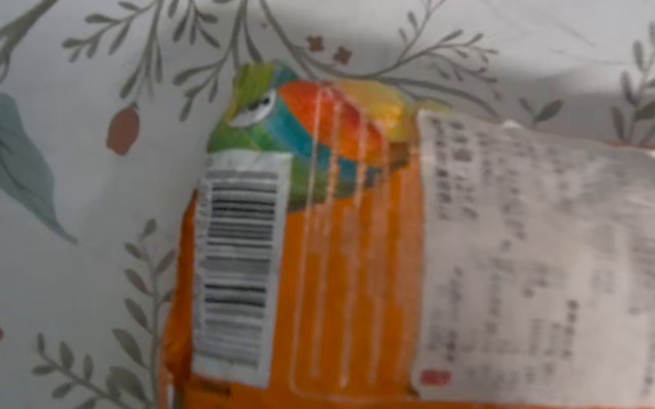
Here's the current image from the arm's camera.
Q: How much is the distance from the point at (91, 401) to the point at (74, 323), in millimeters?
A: roughly 16 mm
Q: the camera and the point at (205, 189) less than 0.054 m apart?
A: no
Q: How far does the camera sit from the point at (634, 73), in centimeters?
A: roughly 13.4 cm
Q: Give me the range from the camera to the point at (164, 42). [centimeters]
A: roughly 11.0 cm
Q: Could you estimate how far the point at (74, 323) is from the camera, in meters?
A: roughly 0.103 m
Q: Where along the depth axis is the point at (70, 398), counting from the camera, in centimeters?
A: roughly 10.2 cm
